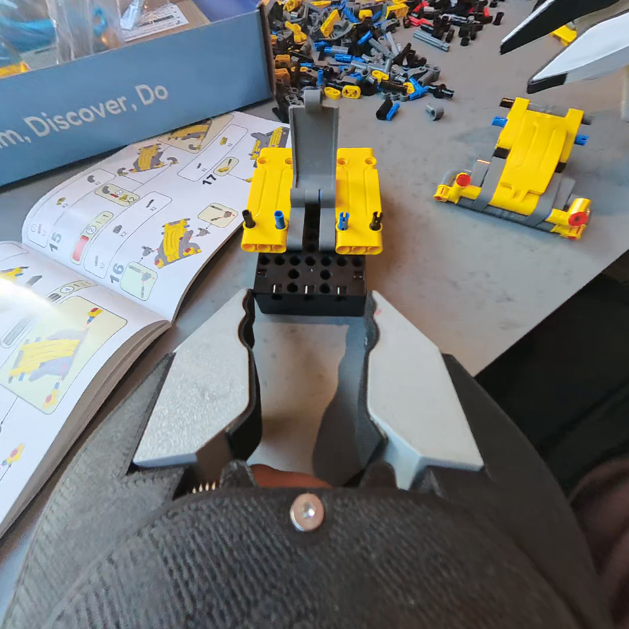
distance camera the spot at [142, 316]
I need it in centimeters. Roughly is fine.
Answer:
15 cm
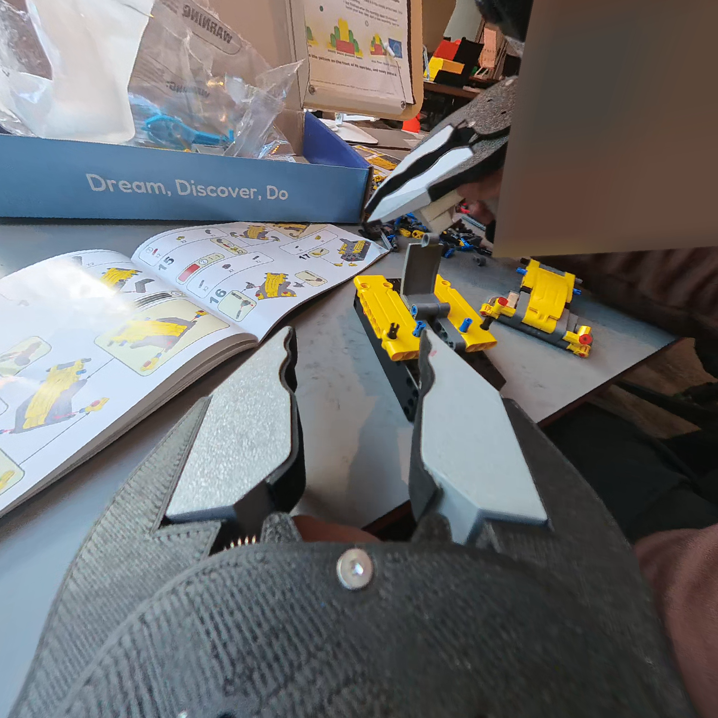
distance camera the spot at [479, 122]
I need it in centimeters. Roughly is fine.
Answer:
24 cm
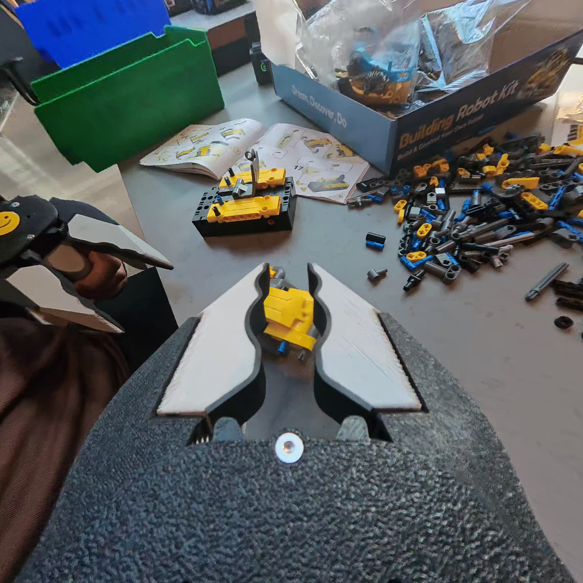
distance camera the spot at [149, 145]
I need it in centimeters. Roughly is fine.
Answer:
44 cm
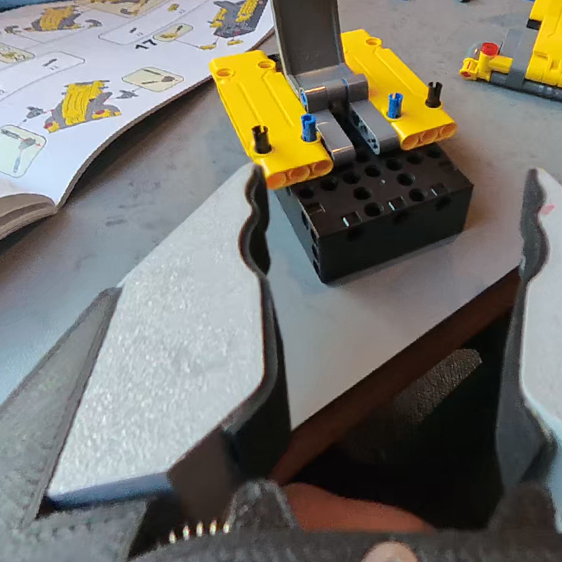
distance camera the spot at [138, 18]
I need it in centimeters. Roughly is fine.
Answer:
29 cm
